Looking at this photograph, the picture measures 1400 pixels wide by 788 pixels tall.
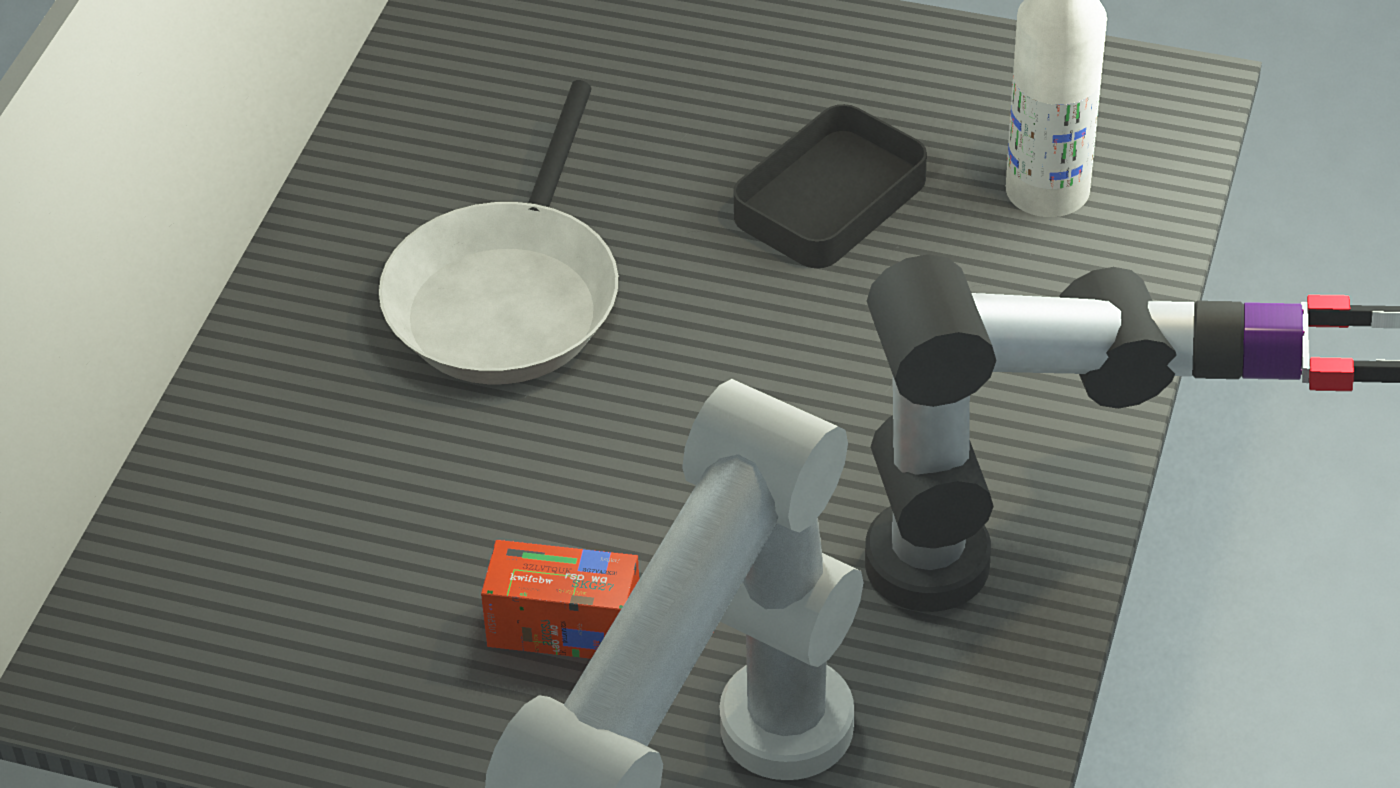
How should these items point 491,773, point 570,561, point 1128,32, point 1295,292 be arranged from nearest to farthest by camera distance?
point 491,773 < point 570,561 < point 1295,292 < point 1128,32

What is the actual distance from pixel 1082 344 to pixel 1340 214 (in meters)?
1.59

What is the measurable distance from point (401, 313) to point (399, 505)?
0.796 feet

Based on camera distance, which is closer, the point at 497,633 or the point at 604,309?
the point at 497,633

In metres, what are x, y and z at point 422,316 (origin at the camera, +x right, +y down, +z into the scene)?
(-0.281, -0.078, 3.056)

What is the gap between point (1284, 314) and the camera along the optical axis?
9.003 feet

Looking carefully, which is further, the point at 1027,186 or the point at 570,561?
the point at 1027,186

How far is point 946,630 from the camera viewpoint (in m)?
2.77

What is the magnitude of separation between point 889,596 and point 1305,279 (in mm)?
1497

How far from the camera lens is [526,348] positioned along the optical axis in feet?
9.91

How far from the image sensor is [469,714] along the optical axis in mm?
2715

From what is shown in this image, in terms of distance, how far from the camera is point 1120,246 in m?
3.11

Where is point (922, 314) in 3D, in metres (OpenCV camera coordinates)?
(0.187, -0.067, 2.545)

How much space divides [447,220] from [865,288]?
0.43m

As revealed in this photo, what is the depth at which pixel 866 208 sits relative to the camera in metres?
3.10

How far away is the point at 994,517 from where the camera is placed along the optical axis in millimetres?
2860

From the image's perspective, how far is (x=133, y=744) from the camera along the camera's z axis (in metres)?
2.70
